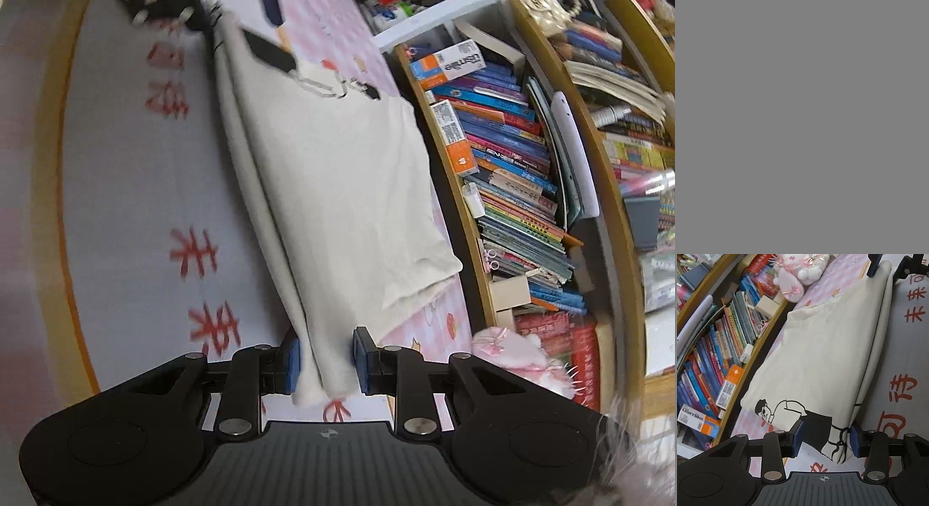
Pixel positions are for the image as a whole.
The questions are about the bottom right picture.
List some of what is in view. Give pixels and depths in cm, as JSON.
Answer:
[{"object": "bookshelf", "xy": [707, 332], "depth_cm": 52.4}]

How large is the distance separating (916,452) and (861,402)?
0.305 ft

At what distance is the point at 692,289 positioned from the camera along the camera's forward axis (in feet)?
1.378

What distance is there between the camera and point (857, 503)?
0.143 ft

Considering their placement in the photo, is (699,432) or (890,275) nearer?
(890,275)

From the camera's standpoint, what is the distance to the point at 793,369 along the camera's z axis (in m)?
0.289

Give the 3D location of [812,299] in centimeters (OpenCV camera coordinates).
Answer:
(2.2, -22.6, 45.8)

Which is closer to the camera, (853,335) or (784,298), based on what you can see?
(853,335)

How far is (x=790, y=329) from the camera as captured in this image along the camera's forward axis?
38.9cm

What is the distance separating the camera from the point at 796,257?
0.486 meters

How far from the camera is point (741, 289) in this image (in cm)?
60.6

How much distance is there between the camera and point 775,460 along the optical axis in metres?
0.071

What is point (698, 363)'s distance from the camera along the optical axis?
0.529 meters

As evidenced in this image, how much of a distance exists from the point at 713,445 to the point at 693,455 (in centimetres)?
8.4

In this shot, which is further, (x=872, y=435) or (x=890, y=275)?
(x=890, y=275)

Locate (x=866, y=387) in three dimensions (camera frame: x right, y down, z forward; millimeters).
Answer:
(60, 7, 159)

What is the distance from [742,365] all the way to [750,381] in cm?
7.5

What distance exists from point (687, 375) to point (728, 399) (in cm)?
17.5
